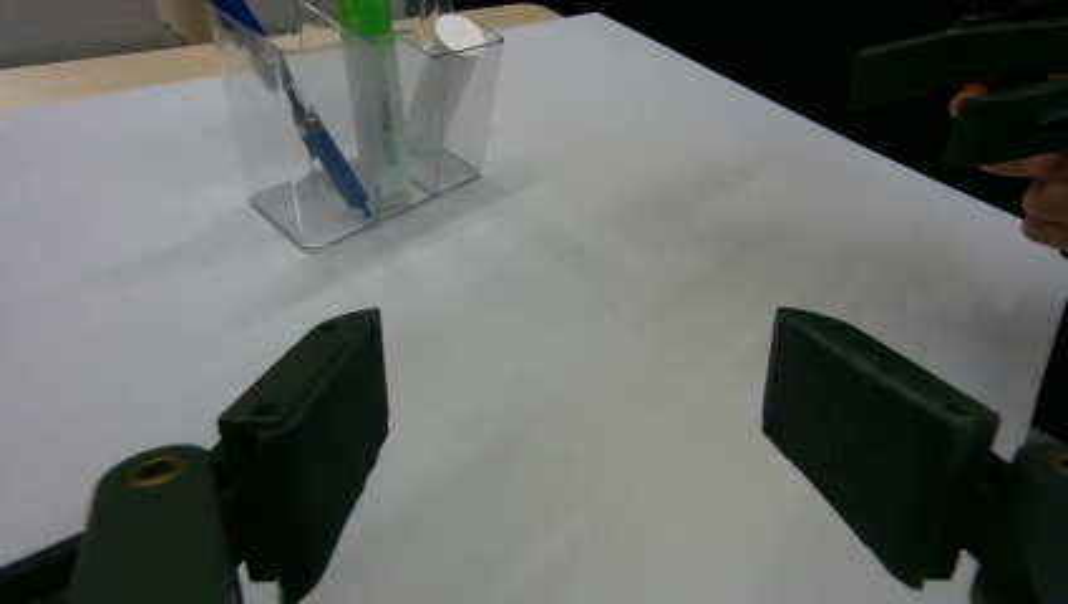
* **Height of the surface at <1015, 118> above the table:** 5.5 inches.
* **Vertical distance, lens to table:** 7.7 inches.
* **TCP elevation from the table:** 4.4 inches.
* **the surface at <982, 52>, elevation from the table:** 5.5 inches.
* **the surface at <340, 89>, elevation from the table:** 3.2 inches.
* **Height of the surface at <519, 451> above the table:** 0.0 inches.
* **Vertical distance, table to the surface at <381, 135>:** 2.1 inches.
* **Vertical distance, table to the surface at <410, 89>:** 2.9 inches.
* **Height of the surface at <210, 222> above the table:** 0.0 inches.
